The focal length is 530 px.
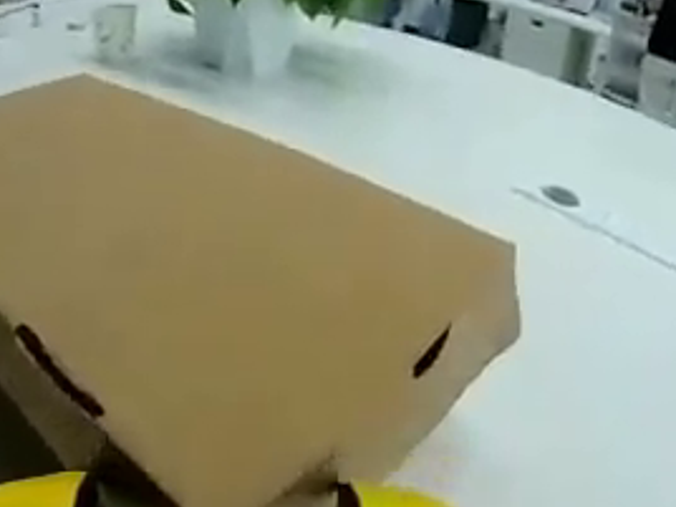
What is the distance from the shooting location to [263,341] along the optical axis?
5.07 inches

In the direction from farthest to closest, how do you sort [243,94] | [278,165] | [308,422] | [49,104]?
[243,94], [49,104], [278,165], [308,422]

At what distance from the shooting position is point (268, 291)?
0.145 metres

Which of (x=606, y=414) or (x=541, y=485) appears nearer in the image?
(x=541, y=485)

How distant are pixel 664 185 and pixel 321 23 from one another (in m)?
0.820

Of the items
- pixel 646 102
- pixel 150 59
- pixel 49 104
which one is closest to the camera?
pixel 49 104

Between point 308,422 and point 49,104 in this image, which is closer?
point 308,422

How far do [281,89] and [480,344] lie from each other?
0.532 meters

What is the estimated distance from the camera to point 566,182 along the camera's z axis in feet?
1.671

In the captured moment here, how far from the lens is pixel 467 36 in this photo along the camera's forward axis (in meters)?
4.360

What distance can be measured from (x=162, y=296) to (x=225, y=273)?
20mm

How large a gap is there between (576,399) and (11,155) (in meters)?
0.300

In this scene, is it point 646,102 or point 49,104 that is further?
point 646,102

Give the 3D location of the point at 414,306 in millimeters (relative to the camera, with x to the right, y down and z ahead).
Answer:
(22, 15, 149)

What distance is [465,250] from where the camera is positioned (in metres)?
0.174

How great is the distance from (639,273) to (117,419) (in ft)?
1.327

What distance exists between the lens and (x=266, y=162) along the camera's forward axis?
0.682 feet

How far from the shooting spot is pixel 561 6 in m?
4.550

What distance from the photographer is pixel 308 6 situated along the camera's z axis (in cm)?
61.6

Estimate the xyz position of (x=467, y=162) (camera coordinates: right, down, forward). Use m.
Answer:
(0.131, -0.087, 0.513)

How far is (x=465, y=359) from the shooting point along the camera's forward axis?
0.162m

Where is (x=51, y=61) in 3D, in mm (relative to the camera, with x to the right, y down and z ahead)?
(-421, -294, 683)

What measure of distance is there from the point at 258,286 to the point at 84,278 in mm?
49
